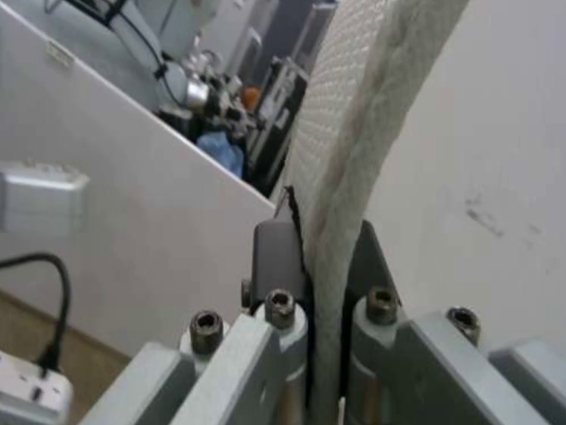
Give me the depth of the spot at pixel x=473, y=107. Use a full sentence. The spot at pixel x=473, y=107 has a depth from the camera of 105.1 centimetres.
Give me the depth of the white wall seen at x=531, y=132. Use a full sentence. The white wall seen at x=531, y=132 has a depth from the camera of 86.3 centimetres.
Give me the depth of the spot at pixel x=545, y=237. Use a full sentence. The spot at pixel x=545, y=237 has a depth from the camera of 74.3 centimetres.
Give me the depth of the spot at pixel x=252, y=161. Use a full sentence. The spot at pixel x=252, y=161 has a depth from the camera of 282.3 centimetres.
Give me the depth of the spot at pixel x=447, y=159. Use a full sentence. The spot at pixel x=447, y=159 has a depth from the camera of 106.0 centimetres.
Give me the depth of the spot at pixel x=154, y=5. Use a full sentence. The spot at pixel x=154, y=5 has a depth from the camera of 116.9 centimetres.
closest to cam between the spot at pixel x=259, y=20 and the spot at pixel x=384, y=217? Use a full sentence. Between the spot at pixel x=259, y=20 and the spot at pixel x=384, y=217, the lens is nearest to the spot at pixel x=384, y=217.
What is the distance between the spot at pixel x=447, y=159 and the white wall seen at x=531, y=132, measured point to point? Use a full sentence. Taking depth into account, the spot at pixel x=447, y=159 and the white wall seen at x=531, y=132 are 22.5 centimetres apart.
